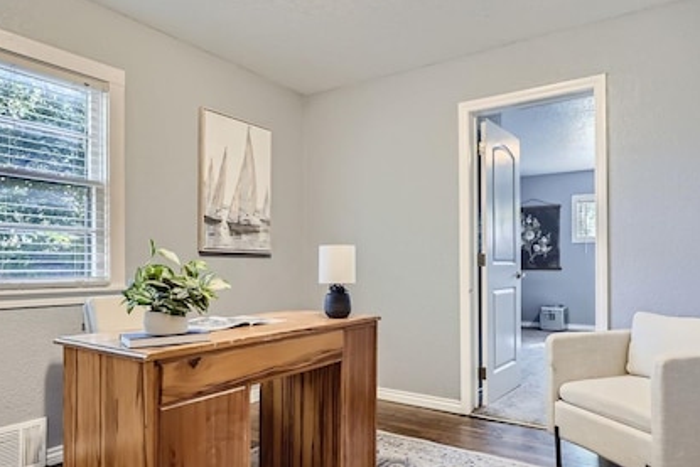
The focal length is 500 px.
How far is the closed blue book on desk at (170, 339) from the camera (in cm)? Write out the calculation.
Edge pixels: (119, 341), (209, 335)
Physical size ≈ 29.1 cm
Apparent size = sqrt((209 - 119)^2 + (341 - 335)^2) = 90 px
Distance = focal length * physical size / apparent size = 500 * 29.1 / 90 = 161.7 cm
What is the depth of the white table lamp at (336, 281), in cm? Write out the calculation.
Edge pixels: (337, 244), (337, 318)
Physical size ≈ 35.9 cm
Apparent size = 318 - 244 = 74 px
Distance = focal length * physical size / apparent size = 500 * 35.9 / 74 = 242.6 cm
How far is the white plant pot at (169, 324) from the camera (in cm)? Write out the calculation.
Edge pixels: (143, 322), (188, 327)
Physical size ≈ 14.7 cm
Apparent size = sqrt((188 - 143)^2 + (327 - 322)^2) = 45 px
Distance = focal length * physical size / apparent size = 500 * 14.7 / 45 = 163.3 cm
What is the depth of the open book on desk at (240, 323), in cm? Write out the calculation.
Edge pixels: (189, 323), (280, 321)
Physical size ≈ 37.8 cm
Apparent size = sqrt((280 - 189)^2 + (323 - 321)^2) = 91 px
Distance = focal length * physical size / apparent size = 500 * 37.8 / 91 = 207.7 cm
